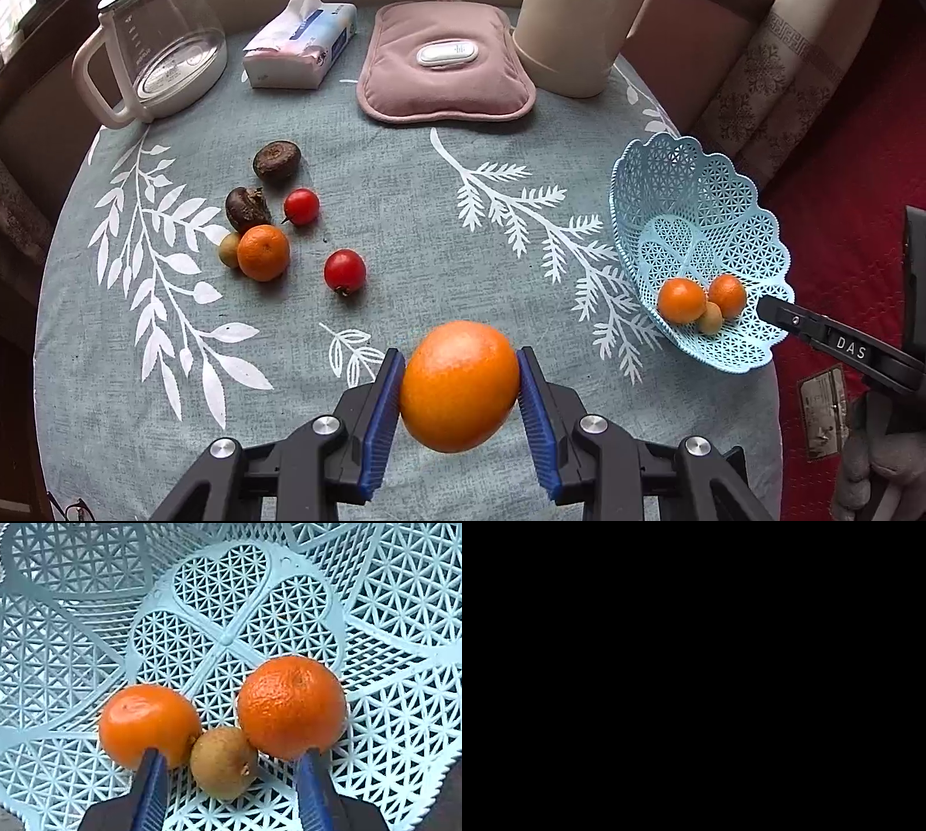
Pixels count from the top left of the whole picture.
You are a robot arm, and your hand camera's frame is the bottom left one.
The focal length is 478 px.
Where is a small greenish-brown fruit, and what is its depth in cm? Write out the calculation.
Location: (224, 762)
Edges: (202, 732), (243, 793)
Size in the image = √((243 − 202)² + (793 − 732)²) = 73 px
Physical size ≈ 2.8 cm
Depth = focal length × physical size / size in the image = 478 × 2.8 / 73 = 18.3 cm
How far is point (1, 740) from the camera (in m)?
0.183
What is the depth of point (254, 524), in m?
0.229
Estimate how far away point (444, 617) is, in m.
0.160
